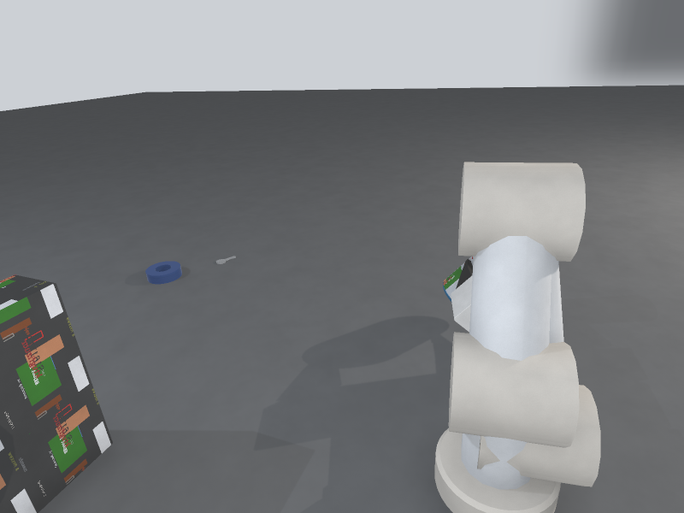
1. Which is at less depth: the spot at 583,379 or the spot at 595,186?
The spot at 583,379 is closer.
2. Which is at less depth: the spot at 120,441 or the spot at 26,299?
The spot at 26,299 is closer.
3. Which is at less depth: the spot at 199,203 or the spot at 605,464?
The spot at 605,464 is closer.
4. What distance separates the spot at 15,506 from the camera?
Roughly 42.7 cm from the viewpoint.
